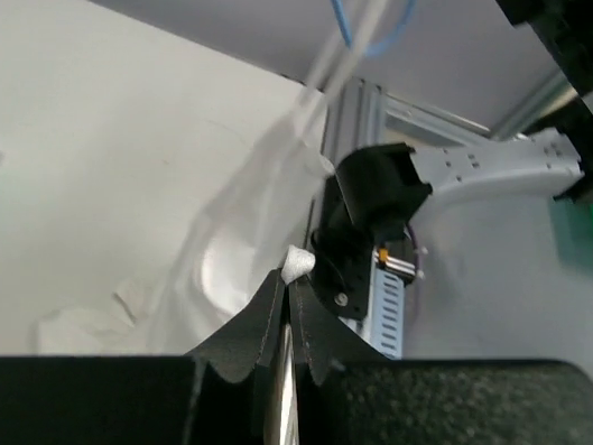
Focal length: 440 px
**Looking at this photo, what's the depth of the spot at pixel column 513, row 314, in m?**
0.580 meters

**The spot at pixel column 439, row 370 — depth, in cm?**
3.4 centimeters

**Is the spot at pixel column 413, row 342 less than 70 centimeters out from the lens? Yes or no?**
yes

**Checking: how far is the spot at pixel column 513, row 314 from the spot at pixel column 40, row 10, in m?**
0.741 meters

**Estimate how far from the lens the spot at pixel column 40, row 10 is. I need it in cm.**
57.1 centimeters

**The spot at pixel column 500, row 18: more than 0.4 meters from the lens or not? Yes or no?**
yes

